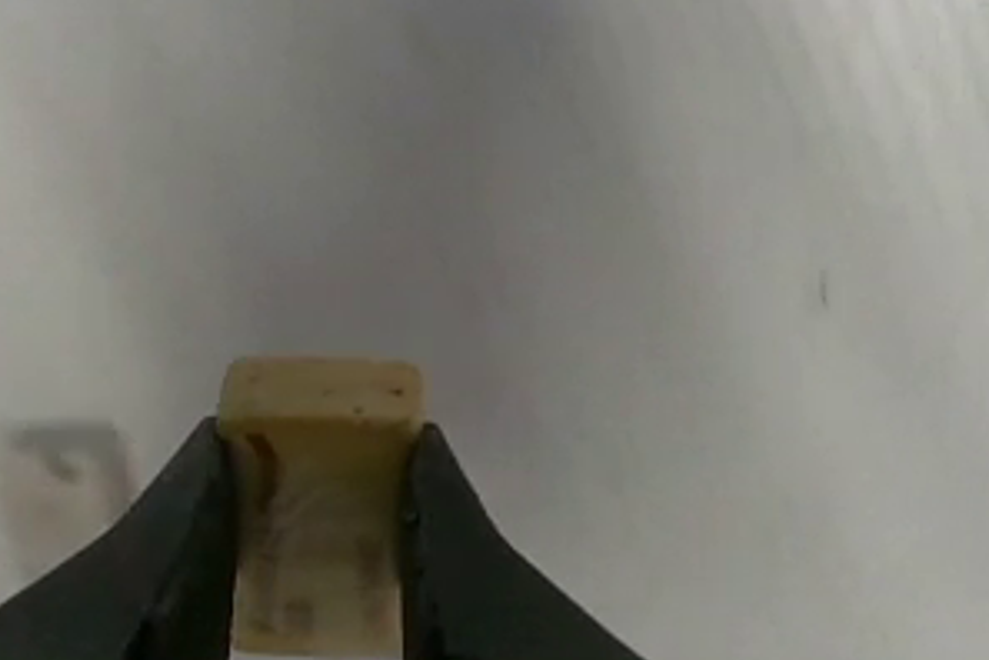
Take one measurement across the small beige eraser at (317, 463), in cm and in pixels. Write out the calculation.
True size ≈ 3.2 cm
Endpoints: (310, 651), (321, 361)
Size in pixels = √((321 − 310)² + (651 − 361)²) = 290 px
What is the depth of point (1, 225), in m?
0.210
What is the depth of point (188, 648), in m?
0.084
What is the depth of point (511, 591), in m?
0.096
